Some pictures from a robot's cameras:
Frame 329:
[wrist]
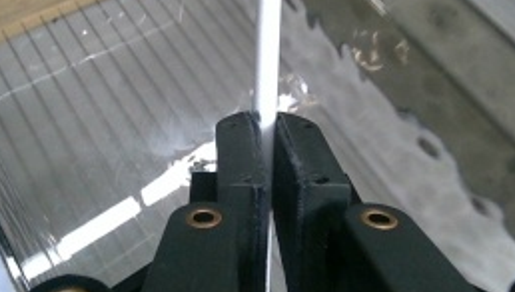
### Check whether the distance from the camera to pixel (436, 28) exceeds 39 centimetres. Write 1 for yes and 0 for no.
0

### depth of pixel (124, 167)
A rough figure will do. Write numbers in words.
Twenty centimetres.

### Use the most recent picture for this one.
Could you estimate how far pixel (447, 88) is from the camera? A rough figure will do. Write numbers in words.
Twenty-one centimetres.

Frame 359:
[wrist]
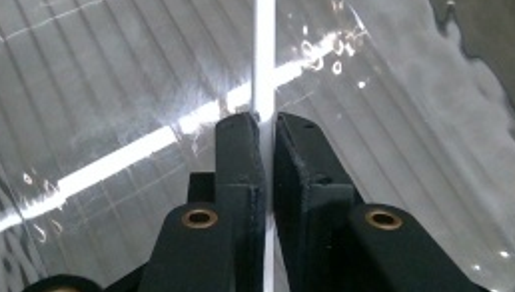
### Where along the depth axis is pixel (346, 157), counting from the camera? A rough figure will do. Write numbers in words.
Seventeen centimetres.

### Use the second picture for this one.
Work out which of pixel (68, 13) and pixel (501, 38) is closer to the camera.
Pixel (501, 38).

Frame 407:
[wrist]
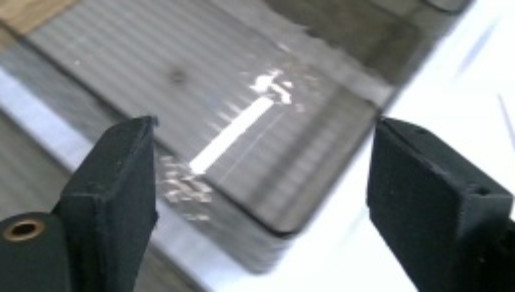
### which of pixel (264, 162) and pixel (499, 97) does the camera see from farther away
Pixel (499, 97).

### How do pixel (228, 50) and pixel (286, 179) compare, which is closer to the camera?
Pixel (286, 179).

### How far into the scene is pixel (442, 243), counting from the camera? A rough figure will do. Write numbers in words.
Eight centimetres.

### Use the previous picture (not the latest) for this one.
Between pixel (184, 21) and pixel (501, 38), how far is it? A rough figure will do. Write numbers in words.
Eleven centimetres.

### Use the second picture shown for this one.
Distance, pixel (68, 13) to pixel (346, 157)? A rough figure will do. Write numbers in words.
Twelve centimetres.

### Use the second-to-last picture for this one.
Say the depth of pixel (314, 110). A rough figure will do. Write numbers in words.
Seventeen centimetres.

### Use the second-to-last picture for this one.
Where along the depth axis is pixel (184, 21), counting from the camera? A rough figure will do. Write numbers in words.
Seventeen centimetres.

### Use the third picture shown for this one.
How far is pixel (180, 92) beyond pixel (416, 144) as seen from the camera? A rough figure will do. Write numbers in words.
Twenty-one centimetres.

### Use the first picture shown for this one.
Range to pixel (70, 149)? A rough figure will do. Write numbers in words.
Twenty centimetres.

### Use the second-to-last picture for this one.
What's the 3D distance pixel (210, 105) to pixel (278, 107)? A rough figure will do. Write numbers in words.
Three centimetres.

